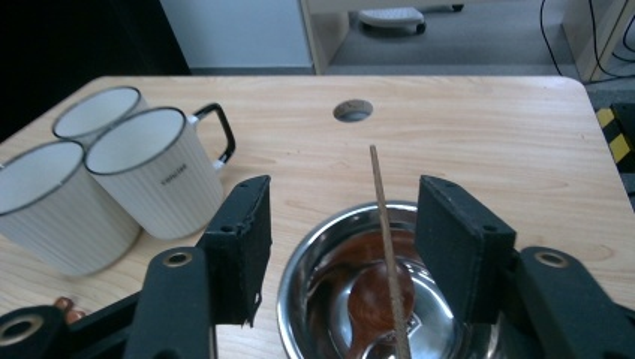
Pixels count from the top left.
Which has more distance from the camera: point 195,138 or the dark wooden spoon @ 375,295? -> point 195,138
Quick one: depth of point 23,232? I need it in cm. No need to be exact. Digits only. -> 24
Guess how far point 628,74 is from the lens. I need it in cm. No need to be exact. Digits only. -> 126
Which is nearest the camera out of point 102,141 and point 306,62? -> point 102,141
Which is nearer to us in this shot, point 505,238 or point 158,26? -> point 505,238
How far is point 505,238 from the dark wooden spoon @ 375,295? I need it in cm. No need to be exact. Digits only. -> 16
